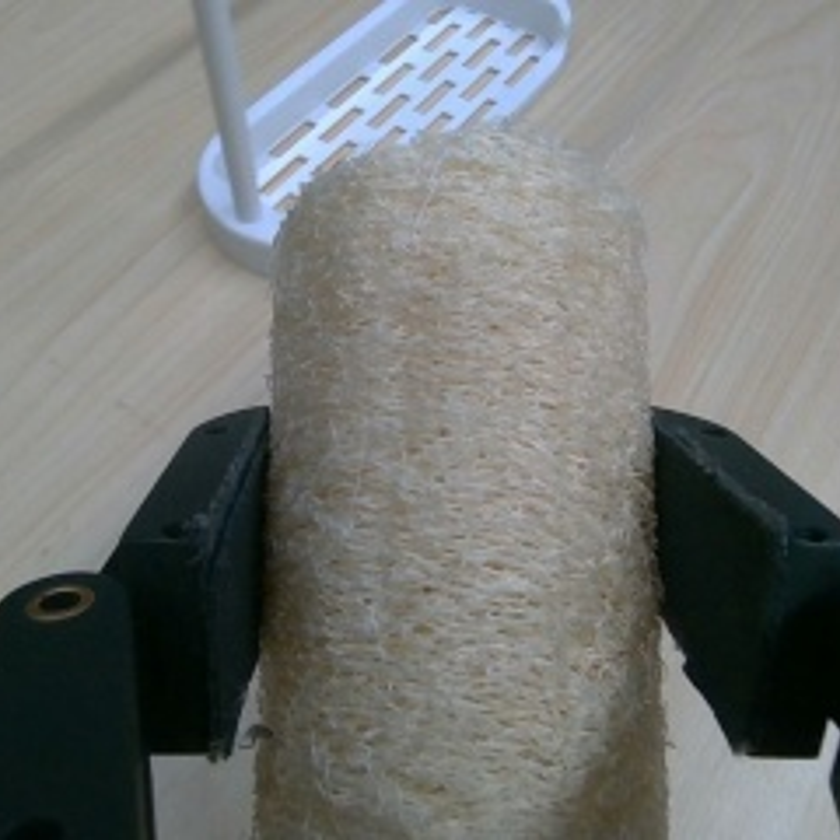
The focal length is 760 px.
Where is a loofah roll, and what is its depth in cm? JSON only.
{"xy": [463, 666], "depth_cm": 7.3}
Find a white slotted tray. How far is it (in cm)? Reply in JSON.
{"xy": [435, 64], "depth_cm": 28.4}
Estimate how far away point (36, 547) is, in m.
0.188
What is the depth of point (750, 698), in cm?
7.3
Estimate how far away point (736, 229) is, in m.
0.245
